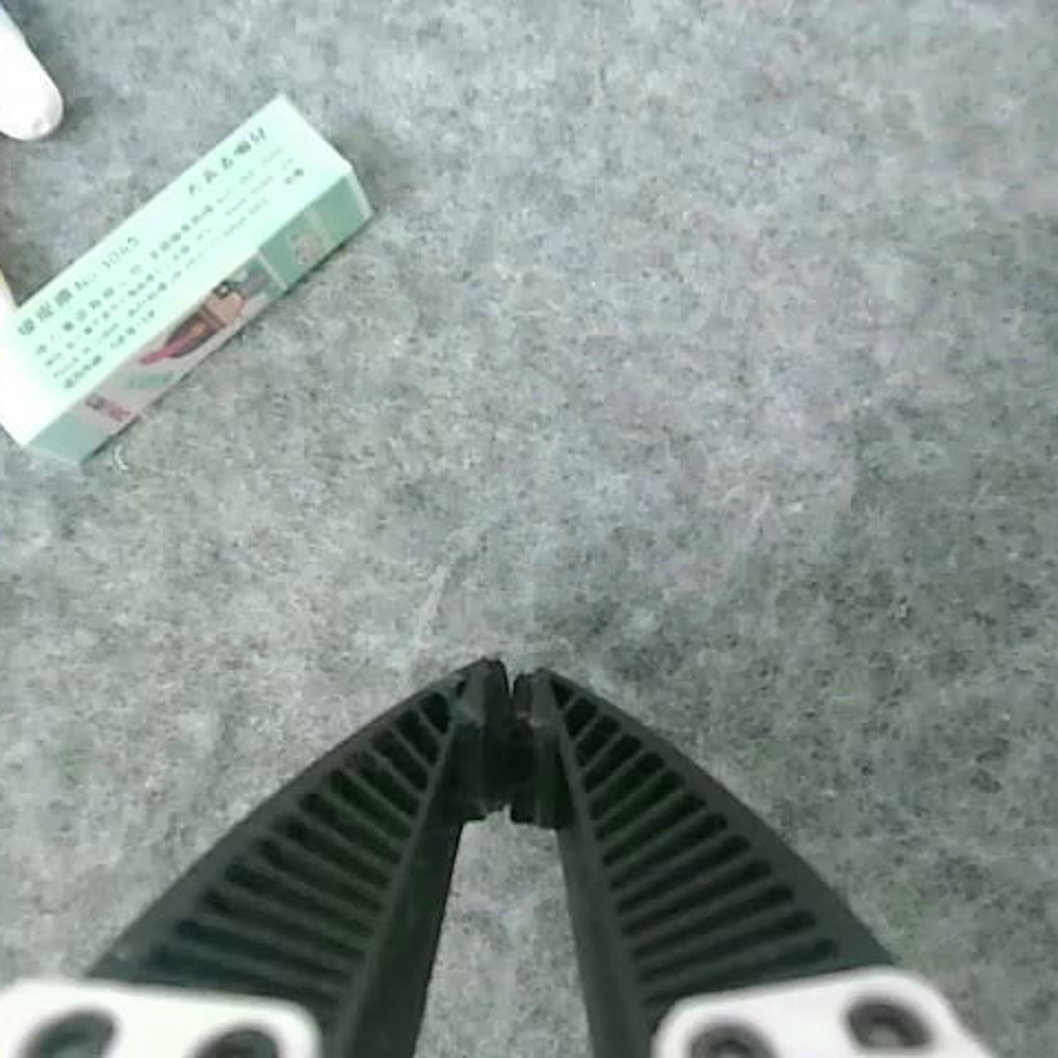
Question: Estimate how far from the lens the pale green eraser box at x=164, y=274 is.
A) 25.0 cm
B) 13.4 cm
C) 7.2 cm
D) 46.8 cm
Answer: B

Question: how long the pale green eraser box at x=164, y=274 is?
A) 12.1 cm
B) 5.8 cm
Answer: B

